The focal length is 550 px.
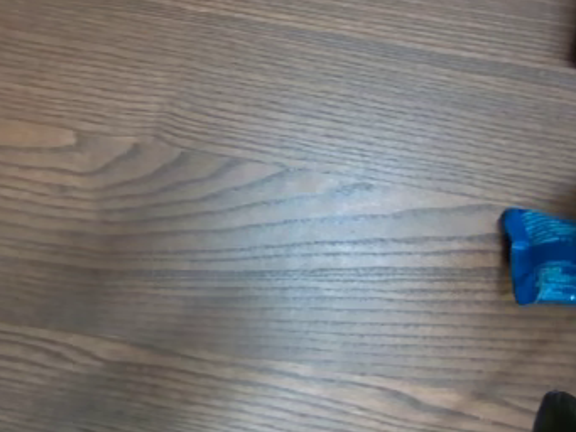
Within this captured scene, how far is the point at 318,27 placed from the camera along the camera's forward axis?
35.9cm

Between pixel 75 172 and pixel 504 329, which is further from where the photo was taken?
pixel 504 329

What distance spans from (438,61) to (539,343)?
0.192 m

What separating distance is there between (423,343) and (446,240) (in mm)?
67

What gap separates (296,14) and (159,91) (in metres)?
0.101

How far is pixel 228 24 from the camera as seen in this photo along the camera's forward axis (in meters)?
0.351

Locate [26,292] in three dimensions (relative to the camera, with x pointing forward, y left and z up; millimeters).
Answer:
(320, 160, -47)

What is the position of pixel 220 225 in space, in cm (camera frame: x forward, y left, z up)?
(34.0, 4.3, -0.6)

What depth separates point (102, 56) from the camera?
0.338m

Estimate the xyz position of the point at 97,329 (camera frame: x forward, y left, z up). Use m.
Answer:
(0.325, 0.117, -0.070)

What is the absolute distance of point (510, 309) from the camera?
36.1 centimetres

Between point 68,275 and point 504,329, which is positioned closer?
point 68,275

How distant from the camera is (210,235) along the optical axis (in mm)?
338

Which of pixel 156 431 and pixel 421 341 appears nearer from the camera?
pixel 156 431

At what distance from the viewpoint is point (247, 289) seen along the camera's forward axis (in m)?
0.339

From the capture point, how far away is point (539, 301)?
0.351 meters

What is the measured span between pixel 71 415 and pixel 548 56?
38.1cm

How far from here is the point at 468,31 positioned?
372mm

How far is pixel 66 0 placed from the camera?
0.338m

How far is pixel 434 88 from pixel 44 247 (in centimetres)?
26.7
